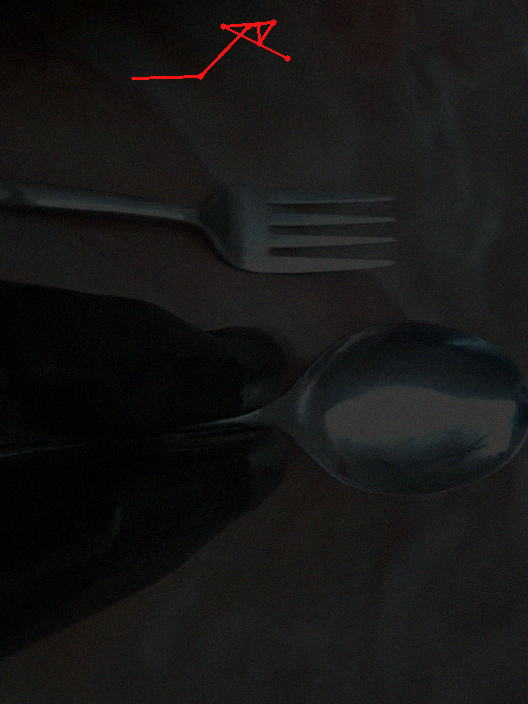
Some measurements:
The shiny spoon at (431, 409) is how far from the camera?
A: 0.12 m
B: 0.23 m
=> A
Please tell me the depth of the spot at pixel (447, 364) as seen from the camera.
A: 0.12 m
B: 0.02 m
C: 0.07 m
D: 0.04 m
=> A
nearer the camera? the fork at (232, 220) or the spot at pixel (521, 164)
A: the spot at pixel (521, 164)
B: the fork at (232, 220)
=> B
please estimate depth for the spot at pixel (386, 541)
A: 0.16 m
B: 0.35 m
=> A
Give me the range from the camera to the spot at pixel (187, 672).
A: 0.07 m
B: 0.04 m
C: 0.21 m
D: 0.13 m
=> D
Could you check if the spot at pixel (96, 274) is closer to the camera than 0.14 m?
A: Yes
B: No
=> A
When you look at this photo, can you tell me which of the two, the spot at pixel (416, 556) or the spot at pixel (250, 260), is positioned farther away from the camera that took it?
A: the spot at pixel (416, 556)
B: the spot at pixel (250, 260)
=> A
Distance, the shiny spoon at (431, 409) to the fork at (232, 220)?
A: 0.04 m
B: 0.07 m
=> B
